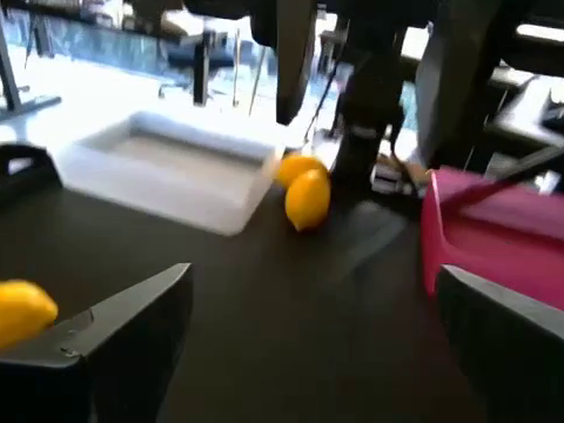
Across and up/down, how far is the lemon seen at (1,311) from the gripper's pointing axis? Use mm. Left 202 mm / down 94 mm.
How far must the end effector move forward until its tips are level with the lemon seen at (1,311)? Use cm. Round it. 12 cm.
